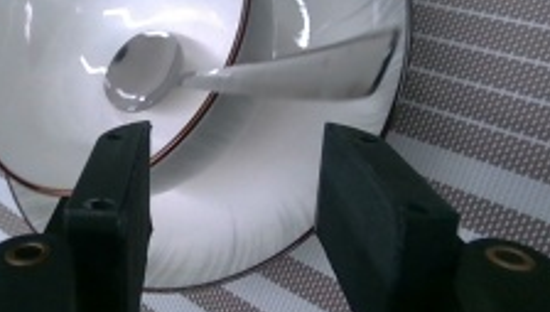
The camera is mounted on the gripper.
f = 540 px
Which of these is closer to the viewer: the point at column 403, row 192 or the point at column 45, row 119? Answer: the point at column 403, row 192
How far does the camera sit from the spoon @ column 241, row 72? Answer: 147 millimeters
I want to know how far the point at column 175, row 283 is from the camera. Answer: 184 millimeters
